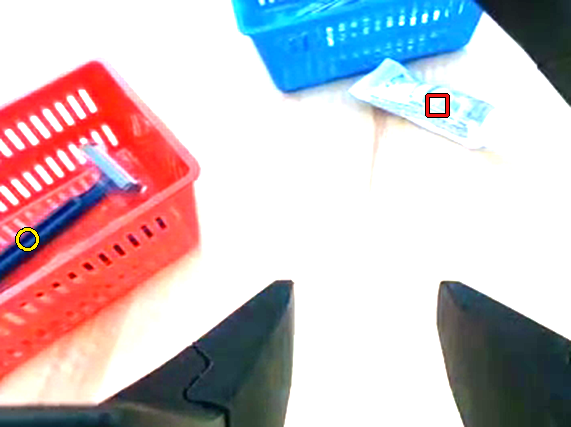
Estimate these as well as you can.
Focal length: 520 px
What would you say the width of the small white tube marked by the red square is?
0.025 metres.
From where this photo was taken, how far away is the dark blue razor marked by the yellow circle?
0.269 metres.
